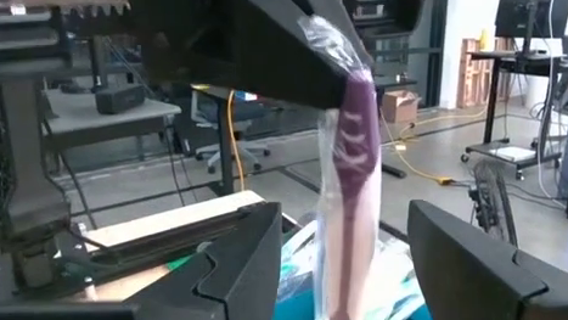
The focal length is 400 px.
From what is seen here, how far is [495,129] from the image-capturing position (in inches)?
153.66

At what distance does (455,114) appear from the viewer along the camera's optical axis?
5.053 meters

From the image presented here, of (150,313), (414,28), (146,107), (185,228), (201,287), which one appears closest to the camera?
(150,313)

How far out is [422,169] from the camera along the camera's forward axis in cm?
337.9

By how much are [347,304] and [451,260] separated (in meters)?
0.037

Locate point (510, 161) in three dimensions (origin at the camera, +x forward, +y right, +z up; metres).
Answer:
(3.206, 1.926, -0.012)

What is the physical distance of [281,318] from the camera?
0.438 m

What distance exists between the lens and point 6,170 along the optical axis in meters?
0.505

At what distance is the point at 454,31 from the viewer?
4.906 metres

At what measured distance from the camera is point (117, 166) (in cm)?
362.9

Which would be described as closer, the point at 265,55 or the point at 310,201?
the point at 265,55

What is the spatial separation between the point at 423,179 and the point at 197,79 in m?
3.296

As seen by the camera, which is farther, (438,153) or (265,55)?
(438,153)

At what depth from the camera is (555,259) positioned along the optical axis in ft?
6.785

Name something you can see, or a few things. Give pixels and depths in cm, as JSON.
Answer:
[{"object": "pink-purple toothbrush", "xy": [356, 141], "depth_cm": 9.0}]

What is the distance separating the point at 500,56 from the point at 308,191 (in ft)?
6.495

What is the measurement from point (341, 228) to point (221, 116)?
2476 mm

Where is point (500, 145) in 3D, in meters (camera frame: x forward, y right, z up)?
(3.518, 2.020, 0.135)
